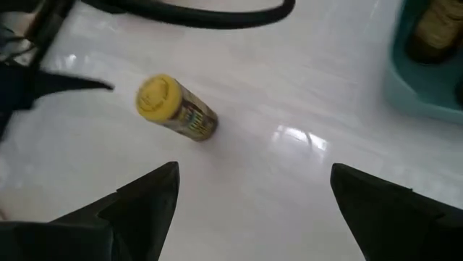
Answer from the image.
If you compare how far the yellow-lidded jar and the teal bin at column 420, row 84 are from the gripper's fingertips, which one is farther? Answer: the teal bin
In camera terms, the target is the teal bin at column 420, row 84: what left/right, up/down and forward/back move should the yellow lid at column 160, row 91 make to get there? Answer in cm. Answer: right: 27.5 centimetres; up: 1.2 centimetres; forward: 2.0 centimetres
